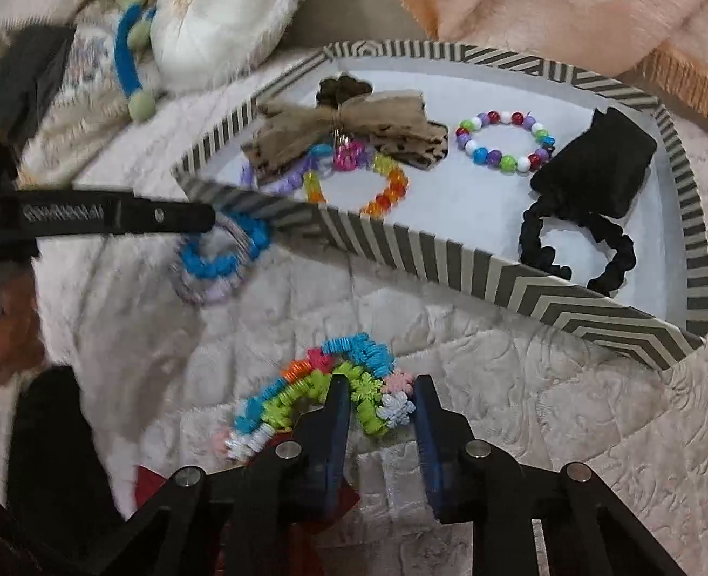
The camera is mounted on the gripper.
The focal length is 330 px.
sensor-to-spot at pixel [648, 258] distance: 4.9 in
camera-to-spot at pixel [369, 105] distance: 7.7 in
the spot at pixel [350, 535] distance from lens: 3.9 in
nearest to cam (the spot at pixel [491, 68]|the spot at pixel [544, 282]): The spot at pixel [544, 282]
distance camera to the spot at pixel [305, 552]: 3.2 in
